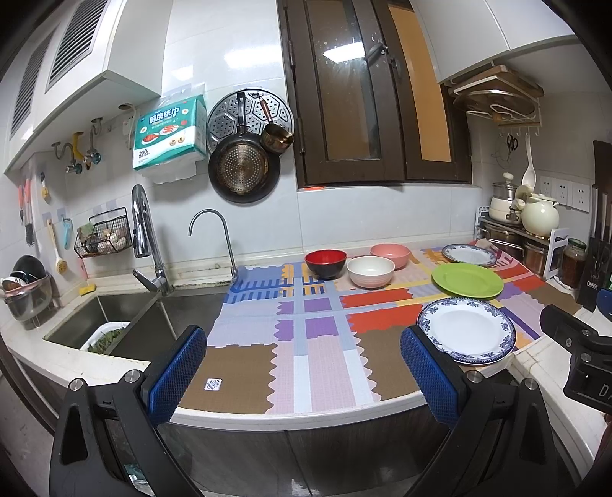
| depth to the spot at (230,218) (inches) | 28.4 |
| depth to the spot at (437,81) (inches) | 22.1 |
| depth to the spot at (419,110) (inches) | 26.7 |
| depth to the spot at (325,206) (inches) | 28.5 |
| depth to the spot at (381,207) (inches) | 28.9 |
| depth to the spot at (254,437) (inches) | 10.8 |
